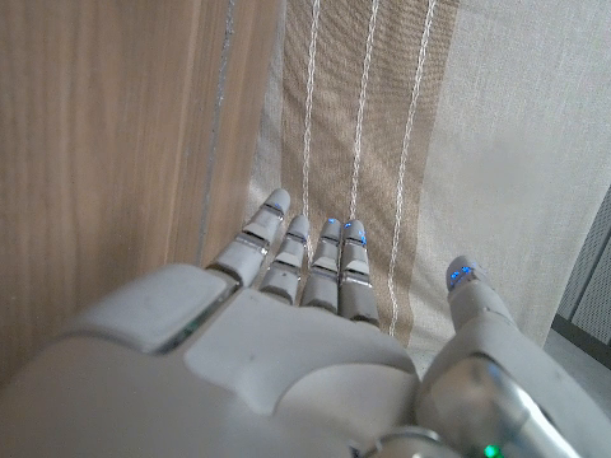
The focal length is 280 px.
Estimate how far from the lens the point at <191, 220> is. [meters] 0.320
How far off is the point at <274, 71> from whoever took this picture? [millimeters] 554
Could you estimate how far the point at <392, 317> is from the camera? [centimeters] 67.0
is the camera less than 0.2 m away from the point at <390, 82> no
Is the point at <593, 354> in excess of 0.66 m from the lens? yes
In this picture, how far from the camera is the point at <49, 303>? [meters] 0.158
